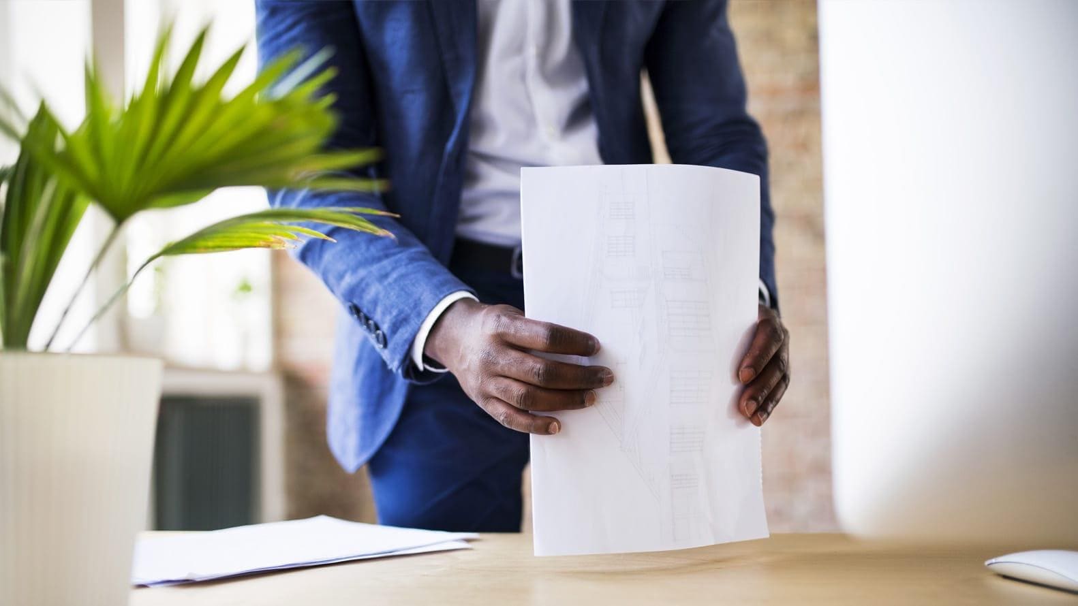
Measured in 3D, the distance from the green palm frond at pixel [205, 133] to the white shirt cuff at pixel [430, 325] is 46.1 cm.
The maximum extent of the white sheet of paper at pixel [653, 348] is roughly 28.7 cm.
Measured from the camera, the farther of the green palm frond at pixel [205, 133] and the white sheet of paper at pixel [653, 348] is the white sheet of paper.
